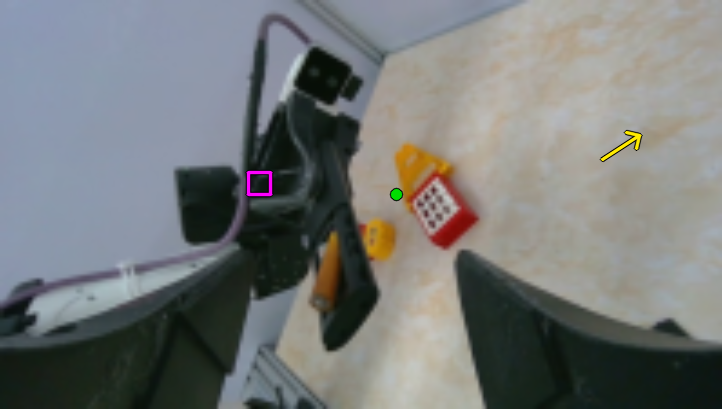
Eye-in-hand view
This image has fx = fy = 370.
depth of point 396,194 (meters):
0.644
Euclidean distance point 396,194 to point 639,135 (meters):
0.355
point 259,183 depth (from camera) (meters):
0.258
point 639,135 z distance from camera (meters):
0.377
